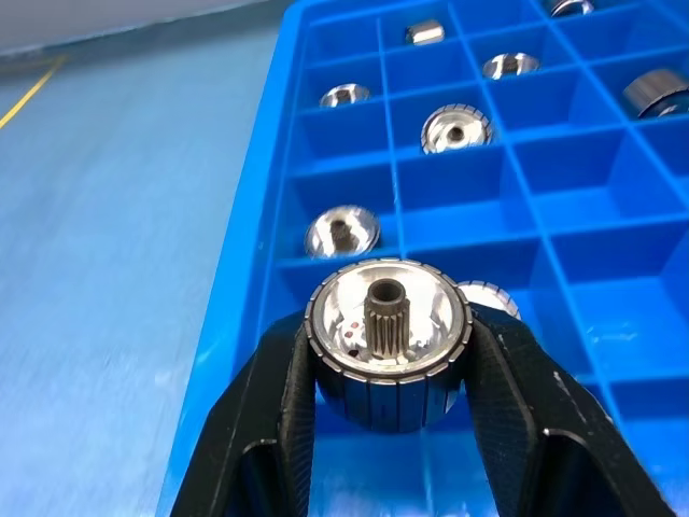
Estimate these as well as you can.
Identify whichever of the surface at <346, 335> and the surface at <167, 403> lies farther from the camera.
The surface at <167, 403>.
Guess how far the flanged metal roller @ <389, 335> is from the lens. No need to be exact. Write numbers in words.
Eight centimetres.
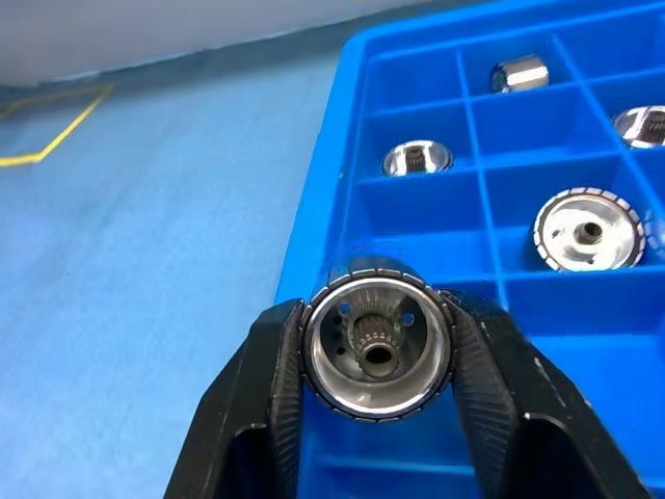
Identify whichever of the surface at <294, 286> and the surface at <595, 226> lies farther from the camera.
The surface at <595, 226>.
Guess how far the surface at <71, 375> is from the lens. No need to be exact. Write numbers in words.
Twenty centimetres.
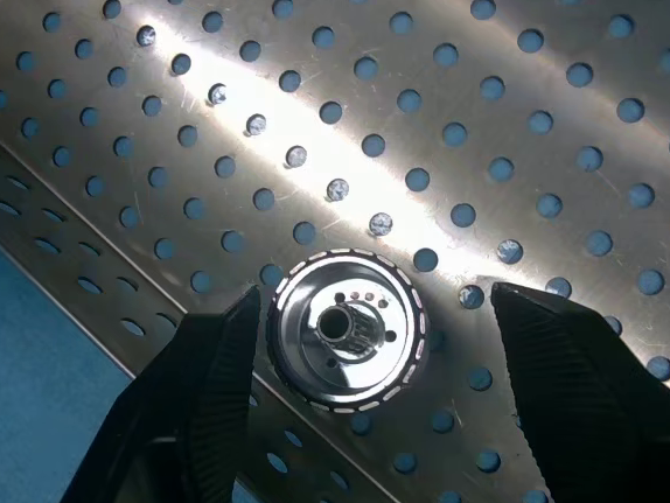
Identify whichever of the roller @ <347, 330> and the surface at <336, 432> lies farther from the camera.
The surface at <336, 432>.
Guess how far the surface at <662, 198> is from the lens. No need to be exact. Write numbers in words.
Thirteen centimetres.
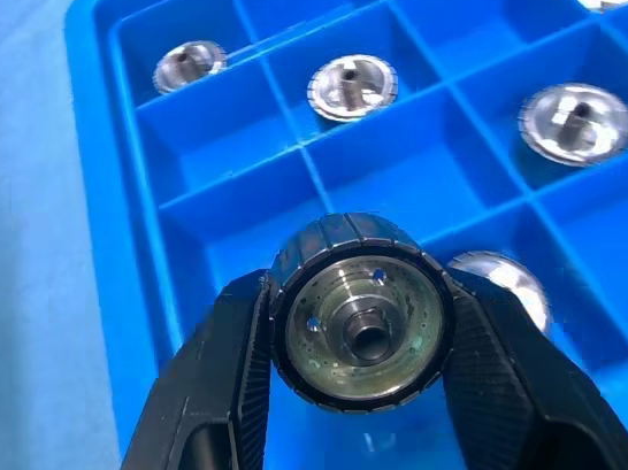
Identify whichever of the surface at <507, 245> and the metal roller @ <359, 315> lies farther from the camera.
The surface at <507, 245>.
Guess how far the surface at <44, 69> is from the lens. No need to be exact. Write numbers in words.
Twenty-seven centimetres.
